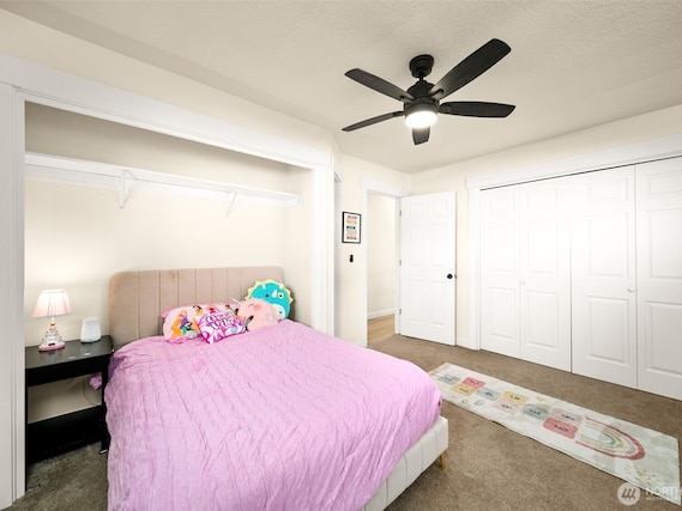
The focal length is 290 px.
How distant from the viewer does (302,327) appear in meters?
2.52

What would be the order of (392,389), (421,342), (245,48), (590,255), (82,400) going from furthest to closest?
1. (421,342)
2. (590,255)
3. (82,400)
4. (245,48)
5. (392,389)

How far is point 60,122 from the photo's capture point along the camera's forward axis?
2.06m

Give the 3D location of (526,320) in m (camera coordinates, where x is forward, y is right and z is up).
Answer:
(3.33, 2.15, -0.75)

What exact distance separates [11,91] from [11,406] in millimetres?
1619

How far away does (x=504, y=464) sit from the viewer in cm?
174

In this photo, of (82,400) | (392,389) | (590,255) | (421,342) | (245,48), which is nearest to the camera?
(392,389)

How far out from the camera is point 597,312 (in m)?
2.86

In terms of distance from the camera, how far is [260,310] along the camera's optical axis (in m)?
2.57

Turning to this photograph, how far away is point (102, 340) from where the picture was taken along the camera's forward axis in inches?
80.8

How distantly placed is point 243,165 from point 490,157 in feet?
9.52

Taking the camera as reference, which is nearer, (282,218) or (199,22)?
(199,22)

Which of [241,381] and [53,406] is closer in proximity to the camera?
[241,381]

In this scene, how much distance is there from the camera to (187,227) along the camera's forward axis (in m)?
2.63

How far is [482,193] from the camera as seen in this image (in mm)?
3661

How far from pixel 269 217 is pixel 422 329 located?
263cm

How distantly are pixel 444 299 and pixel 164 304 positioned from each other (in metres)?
3.22

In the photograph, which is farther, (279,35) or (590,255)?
(590,255)

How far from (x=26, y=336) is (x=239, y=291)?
56.4 inches

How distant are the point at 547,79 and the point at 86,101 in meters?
2.99

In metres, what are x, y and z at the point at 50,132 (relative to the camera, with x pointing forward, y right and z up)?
(2.02, -2.00, 0.85)

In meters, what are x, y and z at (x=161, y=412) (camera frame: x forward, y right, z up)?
(1.25, -0.77, -0.67)

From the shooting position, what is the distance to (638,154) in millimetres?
2569
